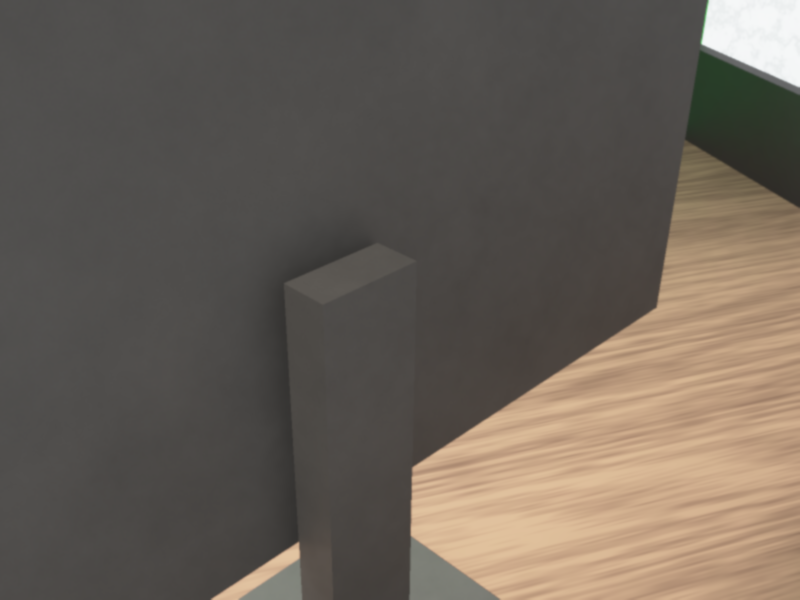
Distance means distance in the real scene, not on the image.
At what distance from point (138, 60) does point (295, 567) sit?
0.401 m

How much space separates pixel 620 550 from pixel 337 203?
0.371m

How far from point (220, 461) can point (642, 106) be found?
12.85 inches

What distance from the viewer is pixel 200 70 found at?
339 millimetres

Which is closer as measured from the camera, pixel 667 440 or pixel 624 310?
pixel 624 310

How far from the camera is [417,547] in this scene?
646mm

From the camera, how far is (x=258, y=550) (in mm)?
460

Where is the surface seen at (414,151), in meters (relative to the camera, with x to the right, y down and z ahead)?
(0.007, -0.068, 0.437)

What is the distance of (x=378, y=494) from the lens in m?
0.469

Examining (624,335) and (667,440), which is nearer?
(667,440)

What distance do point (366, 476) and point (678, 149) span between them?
1.035 feet

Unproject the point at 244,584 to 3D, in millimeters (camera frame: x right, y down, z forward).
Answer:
(-102, 187, 629)

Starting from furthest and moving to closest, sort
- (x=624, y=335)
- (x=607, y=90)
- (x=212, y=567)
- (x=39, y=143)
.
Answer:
(x=624, y=335) → (x=607, y=90) → (x=212, y=567) → (x=39, y=143)

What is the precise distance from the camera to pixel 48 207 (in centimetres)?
31.6

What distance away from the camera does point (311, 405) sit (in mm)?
424

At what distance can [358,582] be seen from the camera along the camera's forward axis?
0.485 m

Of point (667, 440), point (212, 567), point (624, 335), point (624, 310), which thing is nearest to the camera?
point (212, 567)

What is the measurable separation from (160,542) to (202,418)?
0.191ft

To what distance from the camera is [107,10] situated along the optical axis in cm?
30.6

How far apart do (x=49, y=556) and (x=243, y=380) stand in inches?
4.03

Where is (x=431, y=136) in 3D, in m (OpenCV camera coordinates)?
(0.014, -0.075, 0.441)

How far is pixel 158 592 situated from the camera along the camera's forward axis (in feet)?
1.380
